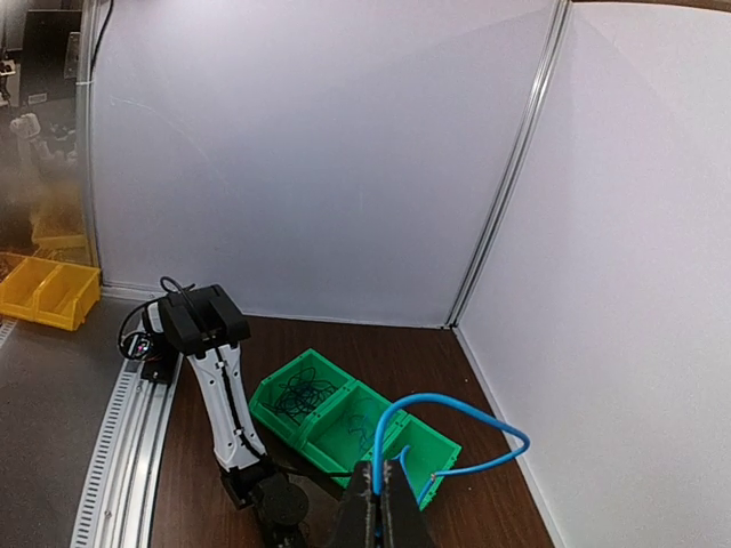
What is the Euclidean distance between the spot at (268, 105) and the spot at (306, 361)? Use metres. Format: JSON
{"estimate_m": 0.531}
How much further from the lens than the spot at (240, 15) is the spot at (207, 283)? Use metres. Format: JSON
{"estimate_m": 0.314}
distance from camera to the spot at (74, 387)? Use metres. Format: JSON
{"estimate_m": 0.595}
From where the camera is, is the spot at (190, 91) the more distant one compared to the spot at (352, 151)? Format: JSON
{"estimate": false}
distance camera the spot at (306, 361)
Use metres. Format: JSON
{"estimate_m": 0.759}
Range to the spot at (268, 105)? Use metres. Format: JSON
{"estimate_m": 0.736}
